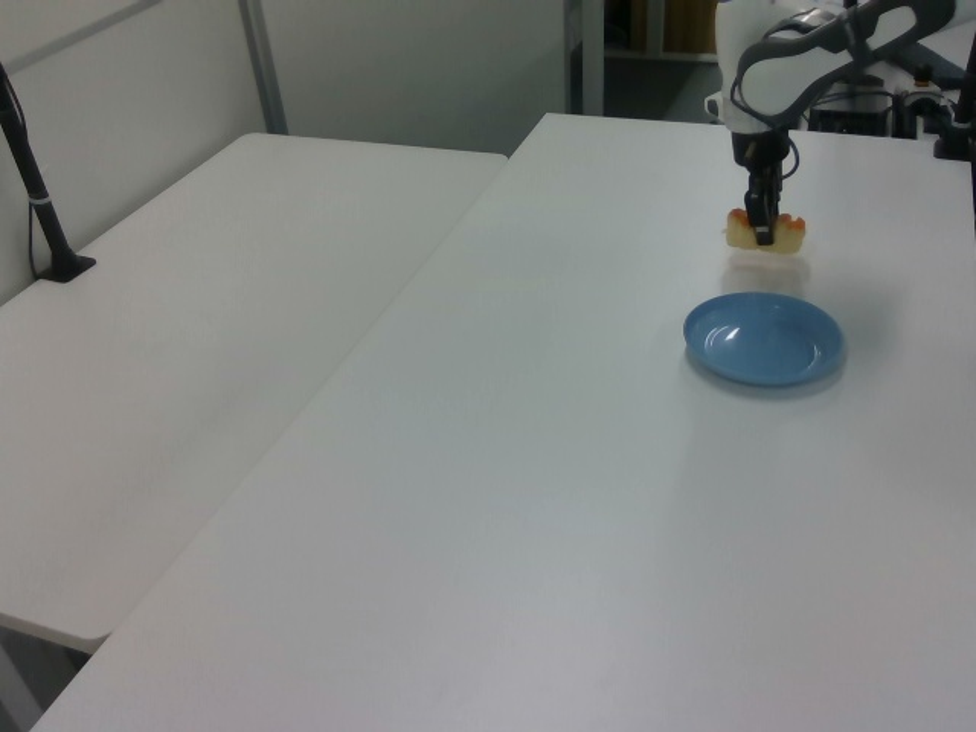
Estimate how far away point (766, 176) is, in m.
1.284
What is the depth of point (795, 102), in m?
1.085
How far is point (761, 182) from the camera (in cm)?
128.6
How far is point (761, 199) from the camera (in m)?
1.270
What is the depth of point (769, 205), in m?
1.312
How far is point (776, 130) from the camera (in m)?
1.259
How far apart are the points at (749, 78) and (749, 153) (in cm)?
18.5
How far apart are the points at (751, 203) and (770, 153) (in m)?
0.071
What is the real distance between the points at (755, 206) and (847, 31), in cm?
31.0
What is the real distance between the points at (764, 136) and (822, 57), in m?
0.218
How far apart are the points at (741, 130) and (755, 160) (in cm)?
5.0
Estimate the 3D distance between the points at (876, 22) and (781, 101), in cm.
13.3
